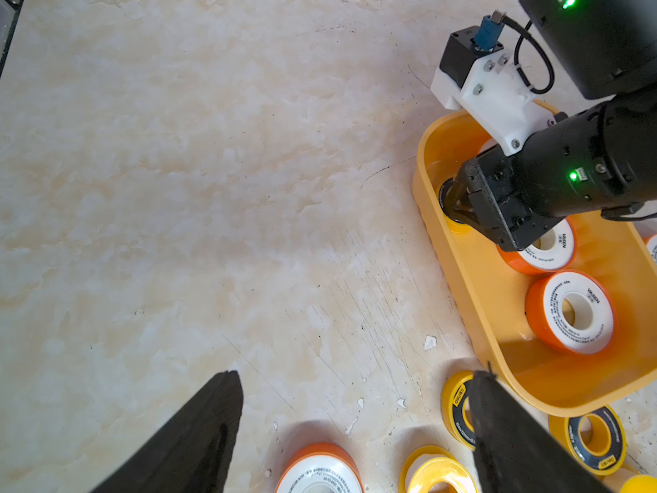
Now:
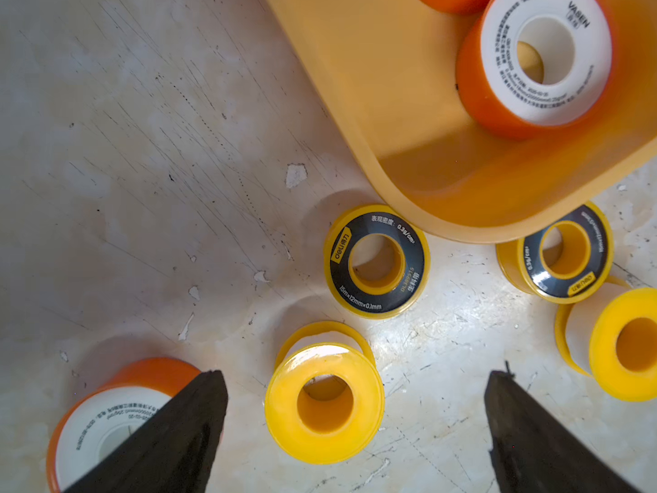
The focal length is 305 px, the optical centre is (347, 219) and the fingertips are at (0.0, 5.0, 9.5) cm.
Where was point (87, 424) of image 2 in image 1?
[299, 476]
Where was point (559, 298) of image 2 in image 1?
[593, 469]
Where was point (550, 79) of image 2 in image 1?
[579, 326]
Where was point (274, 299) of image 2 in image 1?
[407, 421]
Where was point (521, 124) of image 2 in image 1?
[563, 346]
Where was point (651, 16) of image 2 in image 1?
[632, 309]
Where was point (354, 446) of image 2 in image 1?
out of view
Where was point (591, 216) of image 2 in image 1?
[609, 415]
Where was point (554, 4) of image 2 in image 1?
[580, 288]
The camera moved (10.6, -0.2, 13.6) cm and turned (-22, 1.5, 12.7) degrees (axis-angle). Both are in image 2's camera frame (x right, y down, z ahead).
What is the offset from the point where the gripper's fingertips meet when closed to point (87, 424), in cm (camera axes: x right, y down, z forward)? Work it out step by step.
In image 1: (299, 476)
Lens distortion: small
Corrected for the turn = (299, 476) rotated by (22, -1.5, -12.7) degrees = (336, 324)
Parallax in x = 336 - 87 = 249 px
Pixels from centre = 336 - 347 = -11 px
Depth = (focal length · move right - pixels from centre · move ahead) / parallax = (305 · 10.6 - (-11) · 13.6) / 249 = (3233 - (-149.6)) / 249 = 3382.6 / 249 = 13.6 cm
Right of the camera ≈ -11.6 cm
Down from the camera ≈ 8.6 cm
From the fingertips = (right, down, depth) - fingertips = (-11.6, 8.6, 13.6) - (0.0, 5.0, 9.5) = (-11.6, 3.6, 4.1) cm
Between the fingers? no
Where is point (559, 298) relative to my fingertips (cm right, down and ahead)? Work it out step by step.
In image 1: (593, 469)
Lens distortion: small, but non-square pixels can throw off triangulation
Estimated depth ≈ 15.8 cm
Right of the camera ≈ 11.0 cm
Down from the camera ≈ 3.9 cm
From the fingertips = (right, down, depth) - fingertips = (11.0, 3.9, 15.8) - (0.0, 5.0, 9.5) = (11.0, -1.1, 6.3) cm
Between the fingers? no
